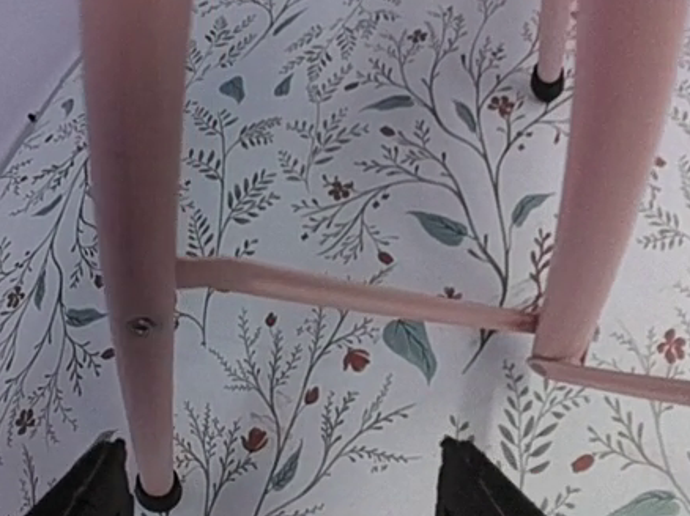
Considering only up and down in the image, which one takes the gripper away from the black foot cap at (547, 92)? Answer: down
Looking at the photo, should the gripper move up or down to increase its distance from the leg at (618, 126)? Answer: down
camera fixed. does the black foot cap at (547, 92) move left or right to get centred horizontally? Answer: left
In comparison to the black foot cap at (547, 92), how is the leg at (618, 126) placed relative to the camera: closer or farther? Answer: closer
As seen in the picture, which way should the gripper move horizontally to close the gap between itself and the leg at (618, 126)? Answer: right
